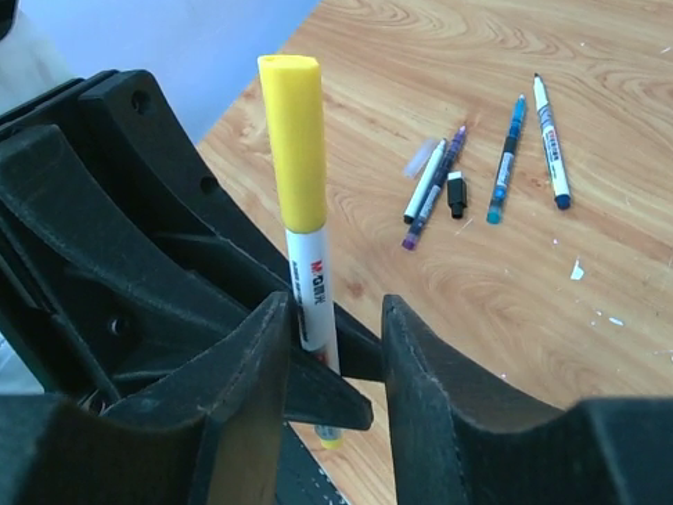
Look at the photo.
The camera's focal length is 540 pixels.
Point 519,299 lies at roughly 37.7 cm from the camera.
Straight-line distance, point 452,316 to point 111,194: 29.1 cm.
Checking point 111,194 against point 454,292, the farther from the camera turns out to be point 454,292.
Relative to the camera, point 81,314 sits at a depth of 15.2 cm.
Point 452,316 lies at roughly 40.0 cm from the camera.
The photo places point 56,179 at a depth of 13.3 cm.
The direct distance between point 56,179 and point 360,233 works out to 35.8 cm.
